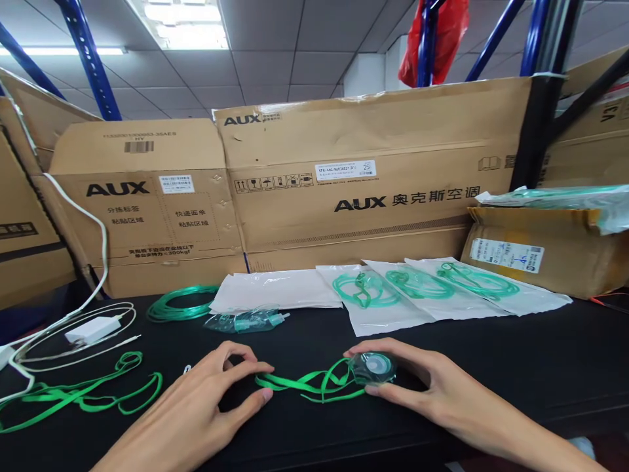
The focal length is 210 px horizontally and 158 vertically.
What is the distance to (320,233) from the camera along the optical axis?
51.2 centimetres

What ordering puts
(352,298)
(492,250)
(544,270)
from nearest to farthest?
(352,298) → (544,270) → (492,250)

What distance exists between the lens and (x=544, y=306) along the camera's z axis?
0.393 meters

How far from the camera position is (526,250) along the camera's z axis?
18.66 inches

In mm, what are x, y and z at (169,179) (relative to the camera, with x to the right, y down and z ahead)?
(-316, -164, 426)

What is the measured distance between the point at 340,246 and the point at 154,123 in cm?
58.2

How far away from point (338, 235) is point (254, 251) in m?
0.220

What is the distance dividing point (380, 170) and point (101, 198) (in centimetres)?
63.4

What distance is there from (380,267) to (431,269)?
0.124 m

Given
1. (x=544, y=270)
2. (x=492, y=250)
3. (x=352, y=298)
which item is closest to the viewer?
(x=352, y=298)

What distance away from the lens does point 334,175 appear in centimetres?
48.5

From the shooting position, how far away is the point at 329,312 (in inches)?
15.73

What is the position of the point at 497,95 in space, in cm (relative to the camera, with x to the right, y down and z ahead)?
(41.0, -41.8, 50.4)

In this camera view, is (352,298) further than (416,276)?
No

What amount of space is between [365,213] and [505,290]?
0.351m

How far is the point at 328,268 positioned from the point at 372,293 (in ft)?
0.459

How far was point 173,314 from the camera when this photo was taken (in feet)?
1.279

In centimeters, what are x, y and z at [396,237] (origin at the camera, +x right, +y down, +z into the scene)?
(21.2, 0.4, 55.7)

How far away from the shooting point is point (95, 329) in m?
0.334

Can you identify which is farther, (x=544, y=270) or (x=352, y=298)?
(x=544, y=270)

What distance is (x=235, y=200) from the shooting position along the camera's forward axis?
47.4 centimetres

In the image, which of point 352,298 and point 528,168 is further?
point 528,168

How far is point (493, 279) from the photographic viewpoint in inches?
19.81
